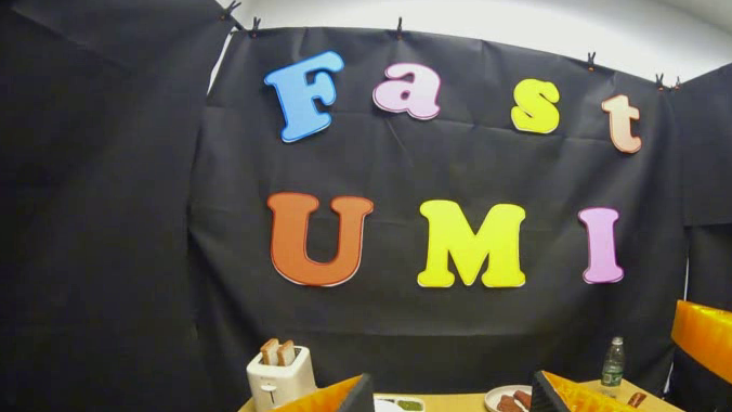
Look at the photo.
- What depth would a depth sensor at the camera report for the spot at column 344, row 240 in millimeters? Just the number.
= 992
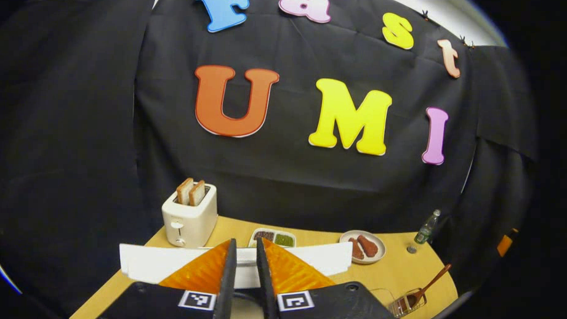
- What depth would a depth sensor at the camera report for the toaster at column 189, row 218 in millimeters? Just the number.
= 436
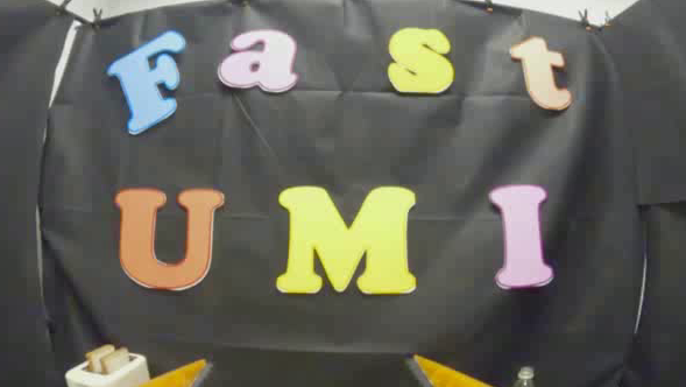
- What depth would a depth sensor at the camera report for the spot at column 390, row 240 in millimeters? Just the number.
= 953
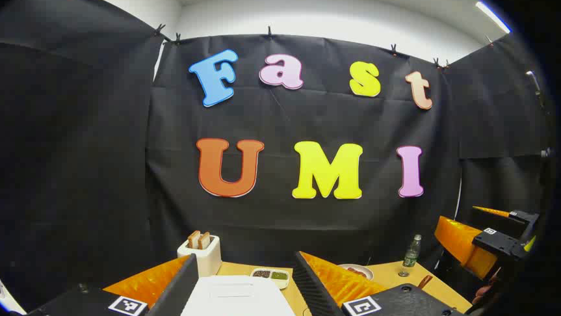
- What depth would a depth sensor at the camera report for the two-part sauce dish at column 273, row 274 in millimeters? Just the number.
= 675
